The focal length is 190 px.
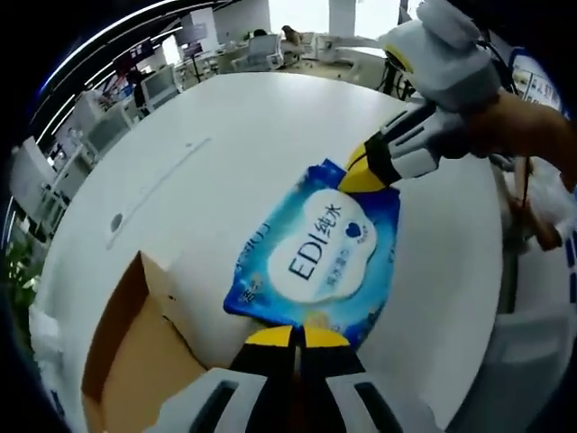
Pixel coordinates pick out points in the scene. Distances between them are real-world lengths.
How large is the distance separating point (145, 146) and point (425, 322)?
2.200ft

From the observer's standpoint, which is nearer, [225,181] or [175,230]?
[175,230]

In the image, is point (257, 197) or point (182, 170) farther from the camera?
point (182, 170)

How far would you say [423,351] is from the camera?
5.53 inches

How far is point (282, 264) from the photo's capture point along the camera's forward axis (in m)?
0.145

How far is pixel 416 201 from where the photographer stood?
0.222m

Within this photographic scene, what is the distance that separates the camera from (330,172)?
7.09 inches

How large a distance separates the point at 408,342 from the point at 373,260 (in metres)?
0.098

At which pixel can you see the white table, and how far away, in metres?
(234, 144), 0.290 metres

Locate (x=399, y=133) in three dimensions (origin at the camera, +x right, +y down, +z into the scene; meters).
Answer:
(0.086, -0.089, 0.128)

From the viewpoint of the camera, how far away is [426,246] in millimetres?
192

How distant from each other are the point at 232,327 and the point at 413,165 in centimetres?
20.8

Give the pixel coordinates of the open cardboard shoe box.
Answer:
[135, 361]

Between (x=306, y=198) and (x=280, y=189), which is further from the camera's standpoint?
(x=280, y=189)

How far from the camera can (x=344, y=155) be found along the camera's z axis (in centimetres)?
26.3

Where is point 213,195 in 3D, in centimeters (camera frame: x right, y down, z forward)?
(-11.7, -5.9, 24.0)

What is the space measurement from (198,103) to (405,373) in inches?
30.05

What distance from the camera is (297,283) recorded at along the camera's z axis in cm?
14.0

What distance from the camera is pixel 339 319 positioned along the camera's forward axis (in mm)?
131
